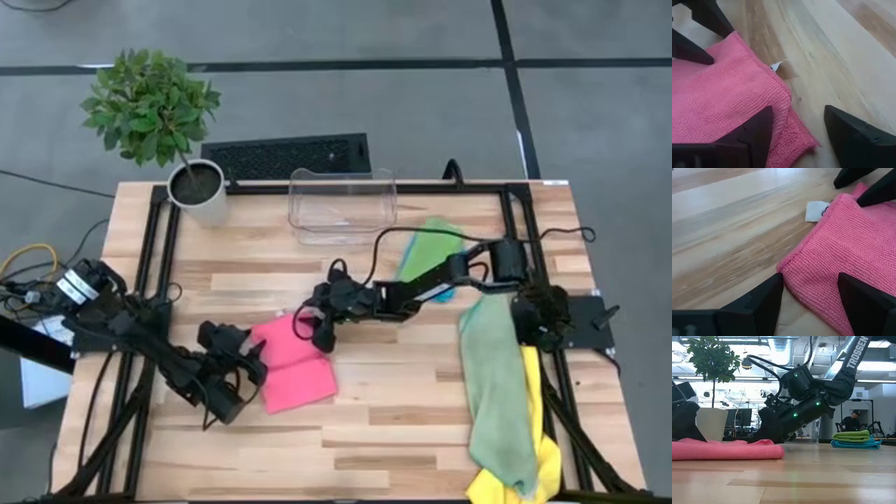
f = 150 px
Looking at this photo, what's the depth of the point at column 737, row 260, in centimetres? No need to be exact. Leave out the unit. 12
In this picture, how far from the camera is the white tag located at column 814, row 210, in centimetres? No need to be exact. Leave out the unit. 15
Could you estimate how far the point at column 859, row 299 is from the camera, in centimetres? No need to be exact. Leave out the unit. 7
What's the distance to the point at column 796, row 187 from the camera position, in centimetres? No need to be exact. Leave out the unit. 18
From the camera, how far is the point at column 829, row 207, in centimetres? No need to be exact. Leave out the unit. 15
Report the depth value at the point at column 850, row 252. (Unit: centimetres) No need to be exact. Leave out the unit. 12
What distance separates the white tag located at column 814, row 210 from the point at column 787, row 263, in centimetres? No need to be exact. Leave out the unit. 7
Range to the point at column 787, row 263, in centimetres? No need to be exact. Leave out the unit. 11
